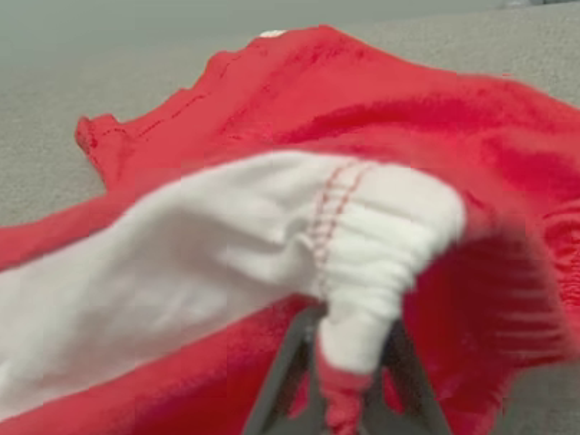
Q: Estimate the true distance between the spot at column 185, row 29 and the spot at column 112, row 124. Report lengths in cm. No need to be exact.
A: 50 cm.
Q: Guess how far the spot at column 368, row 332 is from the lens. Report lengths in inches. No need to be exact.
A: 3 in.
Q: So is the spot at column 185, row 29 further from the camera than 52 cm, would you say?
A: Yes.
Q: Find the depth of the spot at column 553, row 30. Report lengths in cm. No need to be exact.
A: 35 cm.
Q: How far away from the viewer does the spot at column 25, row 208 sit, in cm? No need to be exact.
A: 34 cm.
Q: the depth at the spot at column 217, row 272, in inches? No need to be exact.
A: 4 in.
